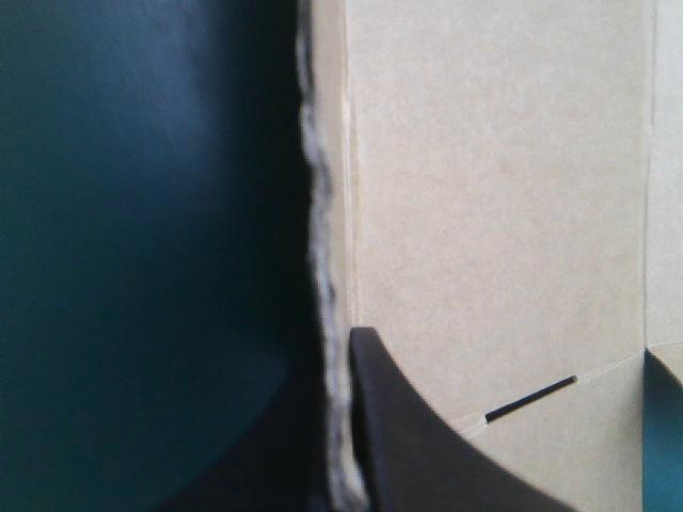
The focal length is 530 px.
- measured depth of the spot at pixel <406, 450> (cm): 7.1
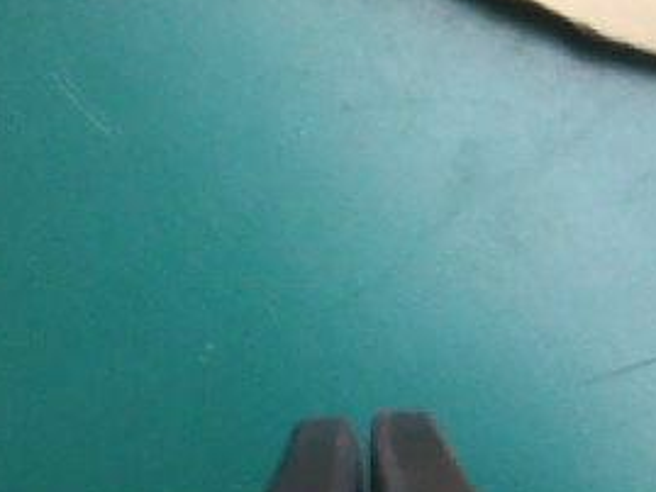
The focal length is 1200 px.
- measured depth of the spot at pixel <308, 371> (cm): 20.2
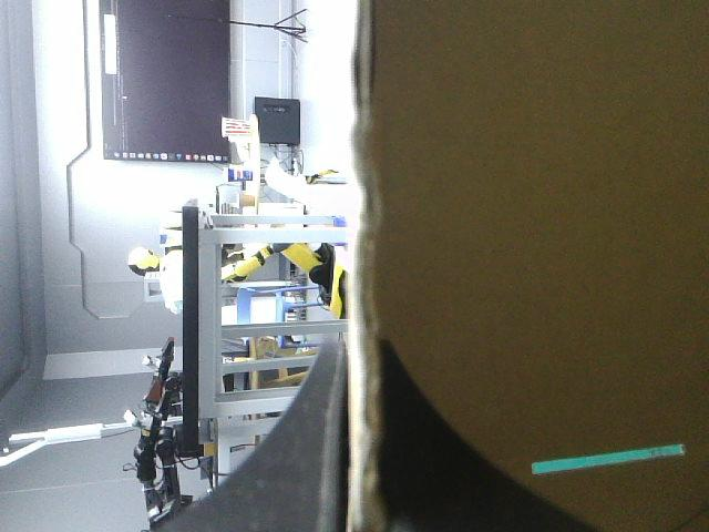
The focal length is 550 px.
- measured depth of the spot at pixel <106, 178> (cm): 579.0
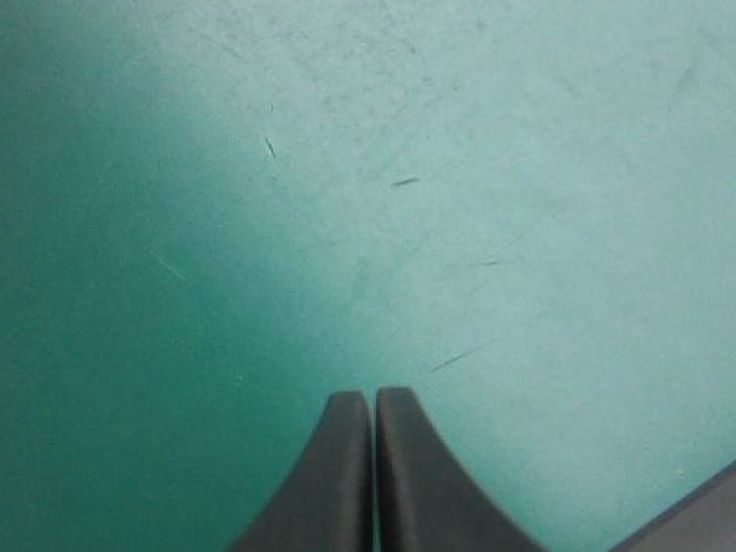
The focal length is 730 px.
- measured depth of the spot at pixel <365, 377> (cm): 23.6
